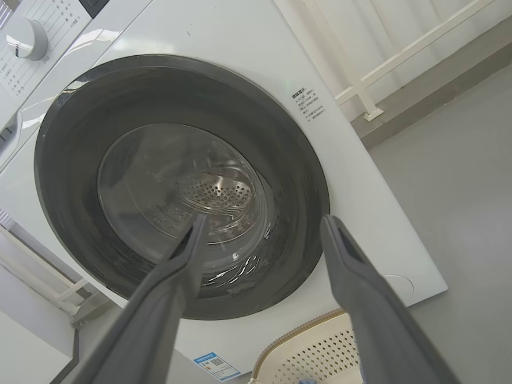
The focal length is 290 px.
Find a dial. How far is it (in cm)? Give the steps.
Pixel: (27, 40)
Opposite edges: (6, 35), (47, 42)
Span in pixels = sqrt((47 - 6)^2 + (42 - 35)^2) = 42 px
True span ≈ 5.7 cm
Depth = focal length * true span / span in pixels = 290 * 5.7 / 42 = 39.4 cm
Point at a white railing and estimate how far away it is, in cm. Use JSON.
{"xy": [360, 83], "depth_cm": 116.6}
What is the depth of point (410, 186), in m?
0.850
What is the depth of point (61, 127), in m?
0.395
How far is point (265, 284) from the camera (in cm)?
49.4
